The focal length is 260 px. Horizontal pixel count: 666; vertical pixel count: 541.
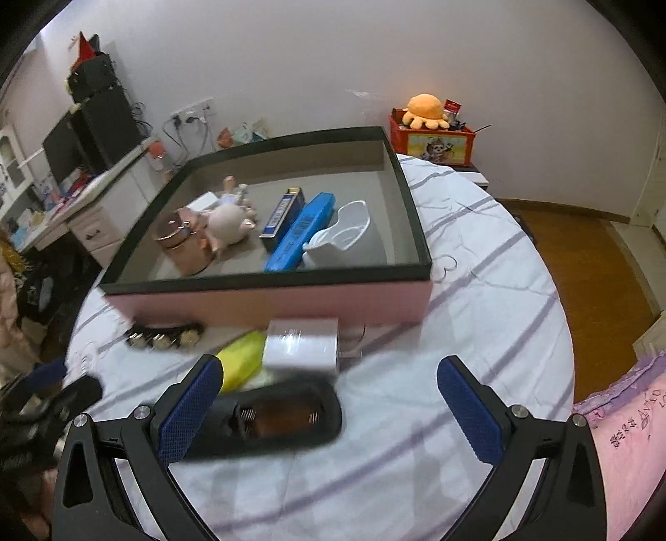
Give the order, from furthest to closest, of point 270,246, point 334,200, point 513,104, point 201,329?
point 513,104 → point 334,200 → point 270,246 → point 201,329

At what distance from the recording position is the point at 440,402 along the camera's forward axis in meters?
0.135

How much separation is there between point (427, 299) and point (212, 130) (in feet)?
4.153

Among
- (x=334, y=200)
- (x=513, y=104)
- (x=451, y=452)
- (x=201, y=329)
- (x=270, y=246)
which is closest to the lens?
(x=451, y=452)

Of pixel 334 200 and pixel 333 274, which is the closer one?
pixel 333 274

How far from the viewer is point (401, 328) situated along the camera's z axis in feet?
0.561

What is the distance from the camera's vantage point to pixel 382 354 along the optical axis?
162 millimetres

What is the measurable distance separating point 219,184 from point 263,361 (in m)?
0.289

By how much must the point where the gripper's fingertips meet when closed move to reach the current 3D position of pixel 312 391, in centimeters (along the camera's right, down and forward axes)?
(-1.0, 2.4, 0.8)

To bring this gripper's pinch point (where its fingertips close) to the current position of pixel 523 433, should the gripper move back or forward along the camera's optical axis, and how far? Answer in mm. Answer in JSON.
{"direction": "back", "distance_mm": 78}

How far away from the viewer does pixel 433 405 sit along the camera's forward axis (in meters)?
0.135

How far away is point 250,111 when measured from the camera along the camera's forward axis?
3.021 ft

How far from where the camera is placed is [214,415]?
0.432 ft

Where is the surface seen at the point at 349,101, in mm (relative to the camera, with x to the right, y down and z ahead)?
(87, -765, 869)

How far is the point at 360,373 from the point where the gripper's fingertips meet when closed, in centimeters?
3.9

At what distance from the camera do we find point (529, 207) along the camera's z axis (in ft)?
4.086

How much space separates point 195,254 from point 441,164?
3.322 feet

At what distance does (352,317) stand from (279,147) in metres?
0.252

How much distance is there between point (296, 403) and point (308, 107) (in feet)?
3.776

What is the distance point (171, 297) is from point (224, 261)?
0.257ft

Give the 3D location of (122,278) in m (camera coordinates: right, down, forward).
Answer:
(-0.212, -0.007, 0.202)

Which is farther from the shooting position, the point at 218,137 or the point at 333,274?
the point at 218,137

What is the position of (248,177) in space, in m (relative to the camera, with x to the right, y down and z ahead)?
(-0.112, -0.152, 0.326)

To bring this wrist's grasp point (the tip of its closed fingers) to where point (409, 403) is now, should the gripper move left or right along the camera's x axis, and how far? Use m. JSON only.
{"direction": "right", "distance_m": 0.048}

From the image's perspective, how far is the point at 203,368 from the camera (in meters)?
0.092

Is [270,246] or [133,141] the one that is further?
[133,141]

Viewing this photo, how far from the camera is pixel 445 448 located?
0.116 m
